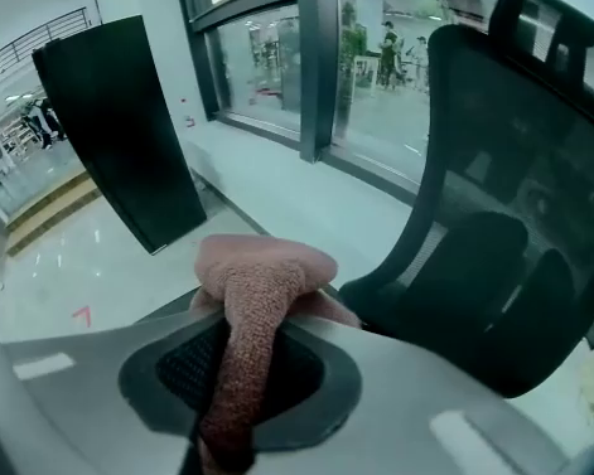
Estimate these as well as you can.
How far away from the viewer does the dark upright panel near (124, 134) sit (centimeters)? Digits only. 44.8
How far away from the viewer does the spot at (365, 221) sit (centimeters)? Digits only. 62.6
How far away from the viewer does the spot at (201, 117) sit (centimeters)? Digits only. 107.4
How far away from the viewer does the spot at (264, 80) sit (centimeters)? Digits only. 78.5
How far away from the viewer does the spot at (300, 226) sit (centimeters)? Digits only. 70.6
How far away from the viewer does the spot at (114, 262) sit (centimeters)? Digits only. 82.6
